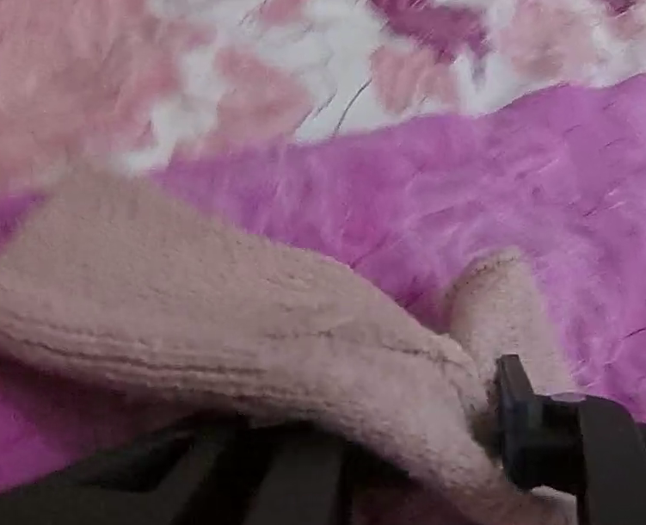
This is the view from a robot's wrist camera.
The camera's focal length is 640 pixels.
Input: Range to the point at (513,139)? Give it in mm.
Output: 317 millimetres
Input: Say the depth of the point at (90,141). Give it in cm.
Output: 19.7 centimetres
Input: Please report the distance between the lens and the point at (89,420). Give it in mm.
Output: 139 millimetres
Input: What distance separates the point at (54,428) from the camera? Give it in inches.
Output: 5.4 inches
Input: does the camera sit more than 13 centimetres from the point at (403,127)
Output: yes
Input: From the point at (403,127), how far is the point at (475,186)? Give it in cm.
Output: 4.2 centimetres
